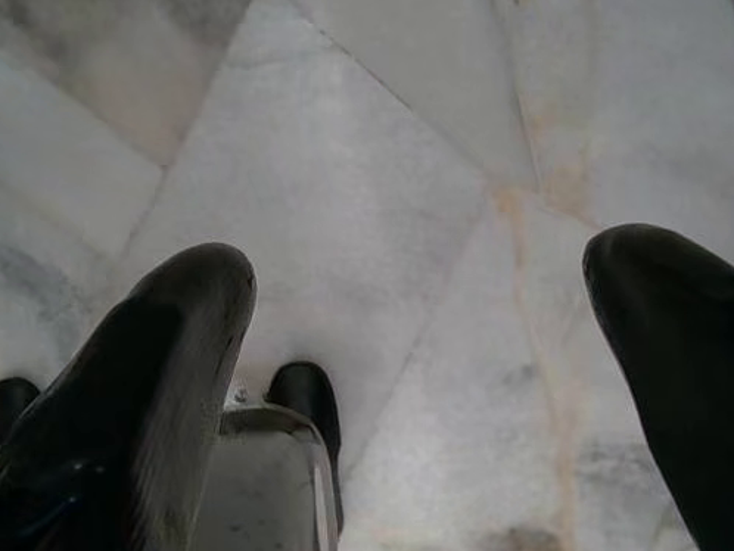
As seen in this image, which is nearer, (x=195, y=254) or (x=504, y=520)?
(x=195, y=254)

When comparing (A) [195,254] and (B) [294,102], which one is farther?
(B) [294,102]

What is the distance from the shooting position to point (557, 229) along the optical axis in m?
0.643

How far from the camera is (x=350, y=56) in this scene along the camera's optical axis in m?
0.629

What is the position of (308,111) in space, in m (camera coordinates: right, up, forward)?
(-0.062, 0.176, 0.631)

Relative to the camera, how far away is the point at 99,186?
0.630m

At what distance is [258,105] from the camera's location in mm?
630

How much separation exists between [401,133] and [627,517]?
0.488 meters

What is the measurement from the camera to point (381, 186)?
2.086 feet

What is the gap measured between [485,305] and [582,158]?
0.189 meters

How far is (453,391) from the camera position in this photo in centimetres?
64.4

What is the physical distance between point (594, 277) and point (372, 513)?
2.016ft

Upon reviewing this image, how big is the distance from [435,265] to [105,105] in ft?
1.302

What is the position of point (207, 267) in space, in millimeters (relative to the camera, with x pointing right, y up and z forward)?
(-23, 1, 86)

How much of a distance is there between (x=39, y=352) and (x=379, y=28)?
511 mm

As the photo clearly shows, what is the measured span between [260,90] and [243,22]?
7.4 centimetres

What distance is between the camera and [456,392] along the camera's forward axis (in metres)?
0.645

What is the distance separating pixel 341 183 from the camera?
63.5cm

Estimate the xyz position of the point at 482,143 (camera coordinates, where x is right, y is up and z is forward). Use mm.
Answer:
(124, 141, 637)

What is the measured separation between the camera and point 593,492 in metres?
0.658
